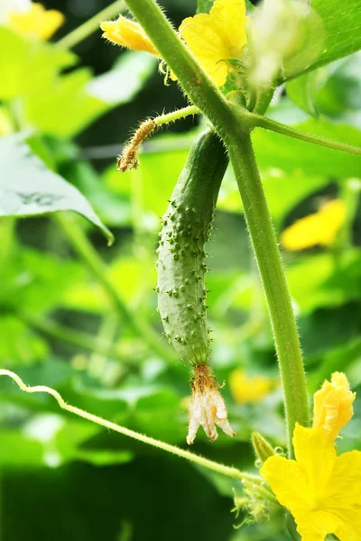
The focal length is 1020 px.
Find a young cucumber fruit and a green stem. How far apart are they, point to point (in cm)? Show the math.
Young cucumber fruit: pixel (189, 250), depth ≈ 26.7 cm
Green stem: pixel (272, 280), depth ≈ 26.6 cm
Offset in the image plane ≈ 2.3 cm
Depth offset = 26.7 - 26.6 = 0.1 cm
Distance = √(offset in the image plane² + depth offset²) = √(2.3² + 0.1²) = 2.3 cm
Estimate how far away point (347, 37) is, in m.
0.28
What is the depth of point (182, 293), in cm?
26.2
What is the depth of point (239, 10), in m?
0.26
